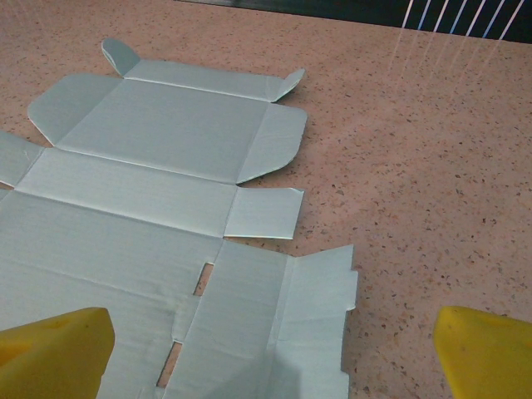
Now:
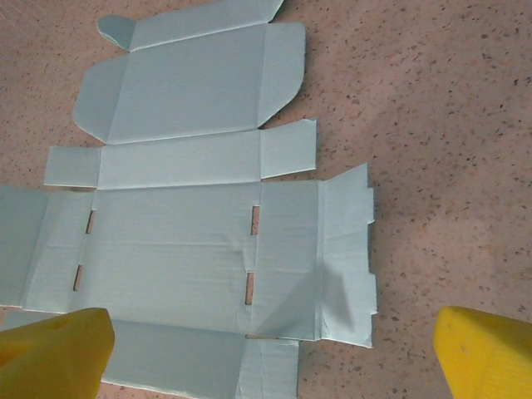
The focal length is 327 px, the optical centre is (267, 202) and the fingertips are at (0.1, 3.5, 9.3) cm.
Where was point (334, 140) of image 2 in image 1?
[312, 221]
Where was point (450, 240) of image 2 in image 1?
[421, 359]
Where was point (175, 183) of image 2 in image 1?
[119, 211]
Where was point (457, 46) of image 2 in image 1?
[435, 176]
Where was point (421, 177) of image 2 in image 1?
[395, 282]
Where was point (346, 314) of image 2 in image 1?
out of view
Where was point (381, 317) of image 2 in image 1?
out of view
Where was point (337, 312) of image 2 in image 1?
out of view
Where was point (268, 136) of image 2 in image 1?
[245, 194]
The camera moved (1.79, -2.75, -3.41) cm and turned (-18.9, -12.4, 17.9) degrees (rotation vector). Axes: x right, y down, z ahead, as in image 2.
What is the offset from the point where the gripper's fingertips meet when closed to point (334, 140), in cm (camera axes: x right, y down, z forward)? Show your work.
Same point in image 1: (312, 221)
Lens distortion: small
With the camera's turn undone = (312, 221) rotated by (18.9, 12.4, -17.9) degrees = (377, 82)
Shift in y = 82 − 140 = -58 px
Pixels from centre = 82 − 202 = -120 px
Depth = (focal length × move down − pixels from centre × move ahead) ÷ shift = (327 × (-2.75) − (-120) × (-3.41)) ÷ (-58) = (-899.25 − 409.2) ÷ (-58) = -1308.45 ÷ (-58) = 22.6 cm
Right of the camera = (x − centre x) × depth ÷ focal length = (334 − 267) × 22.6 ÷ 327 = 4.6 cm
Down from the camera = (y − centre y) × depth ÷ focal length = (140 − 202) × 22.6 ÷ 327 = -4.3 cm
From the fingertips = (right, down, depth) − fingertips = (4.6, -4.3, 22.6) − (0.1, 3.5, 9.3) = (4.5, -7.8, 13.3) cm
Between the fingers? no
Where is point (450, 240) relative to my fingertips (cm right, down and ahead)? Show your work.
Same point in image 1: (421, 359)
Lens distortion: small
With the camera's turn undone = (421, 359) rotated by (18.9, 12.4, -17.9) degrees = (530, 187)
Shift in x = 530 − 450 = 80 px
Pixels from centre = 530 − 267 = 263 px
Depth = (focal length × move right − pixels from centre × move ahead) ÷ shift = (327 × 1.79 − 263 × (-3.41)) ÷ 80 = (585.33 − (-896.83)) ÷ 80 = 1482.16 ÷ 80 = 18.5 cm
Right of the camera ≈ 10.5 cm
Down from the camera ≈ 2.2 cm
From the fingertips = (right, down, depth) − fingertips = (10.5, 2.2, 18.5) − (0.1, 3.5, 9.3) = (10.4, -1.3, 9.2) cm
Between the fingers? no
